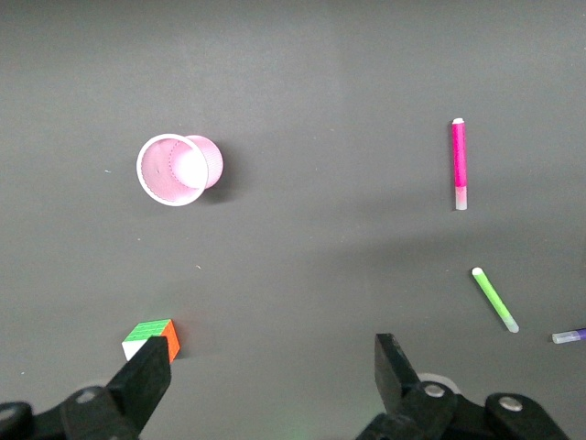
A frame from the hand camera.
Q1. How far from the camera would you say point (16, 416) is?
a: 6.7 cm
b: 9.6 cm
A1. b

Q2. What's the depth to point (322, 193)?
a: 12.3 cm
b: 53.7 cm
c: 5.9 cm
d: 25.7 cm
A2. b

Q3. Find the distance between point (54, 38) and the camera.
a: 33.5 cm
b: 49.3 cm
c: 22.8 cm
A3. b

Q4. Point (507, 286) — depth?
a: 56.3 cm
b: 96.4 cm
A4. a

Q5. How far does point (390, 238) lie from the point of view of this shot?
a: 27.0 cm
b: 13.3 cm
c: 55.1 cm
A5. c

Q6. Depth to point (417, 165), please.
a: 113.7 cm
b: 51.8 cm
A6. b

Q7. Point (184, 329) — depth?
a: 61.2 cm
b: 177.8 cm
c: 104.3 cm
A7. a

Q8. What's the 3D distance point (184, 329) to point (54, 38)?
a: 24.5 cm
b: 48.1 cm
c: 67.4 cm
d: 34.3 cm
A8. b

